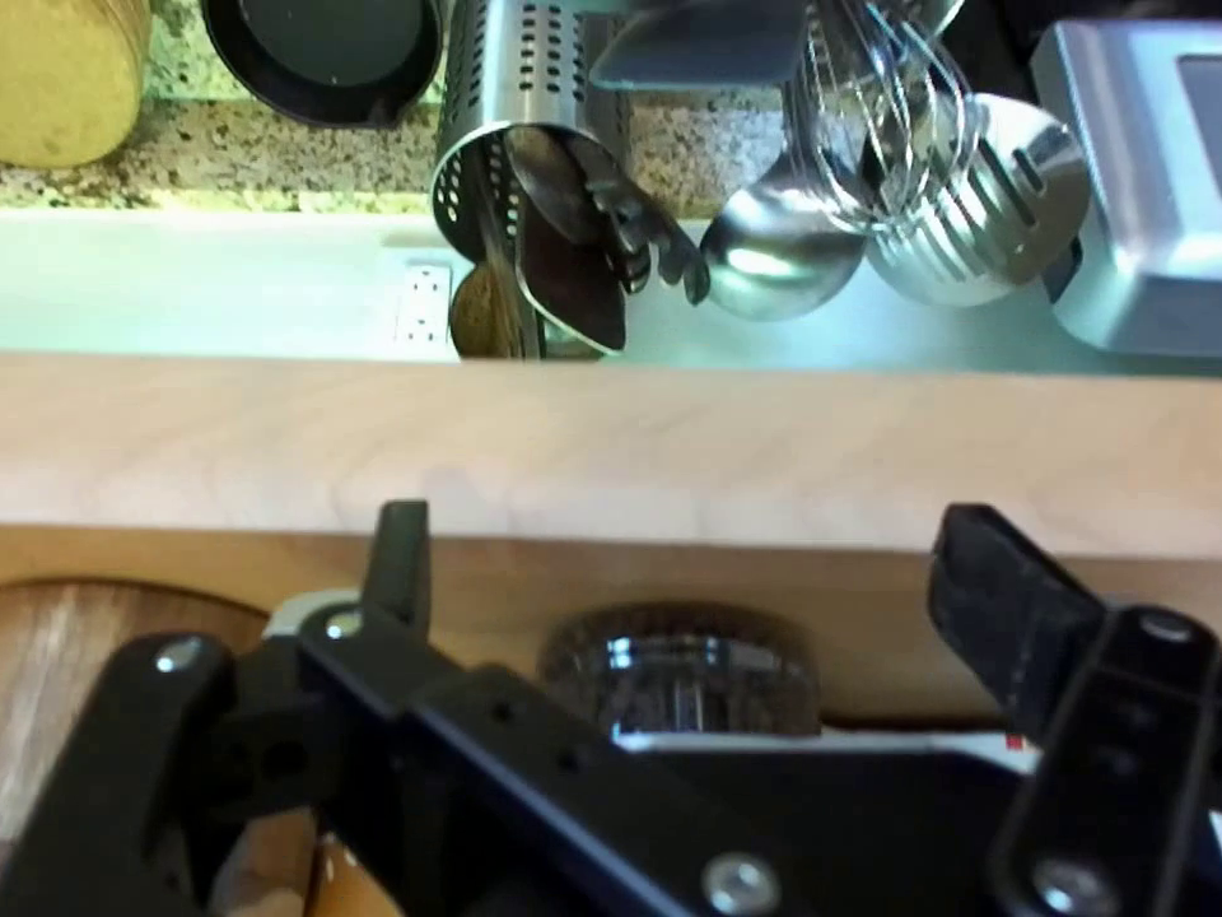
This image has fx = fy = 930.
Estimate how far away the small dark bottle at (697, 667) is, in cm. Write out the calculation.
True span ≈ 6.6 cm
Opposite edges: (536, 664), (816, 670)
Span in the image = √((816 - 536)² + (670 - 664)²) = 280 px
Depth = focal length · true span / span in the image = 930 · 6.6 / 280 = 21.9 cm
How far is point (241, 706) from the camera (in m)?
0.109
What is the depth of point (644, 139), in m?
0.672
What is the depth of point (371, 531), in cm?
17.7
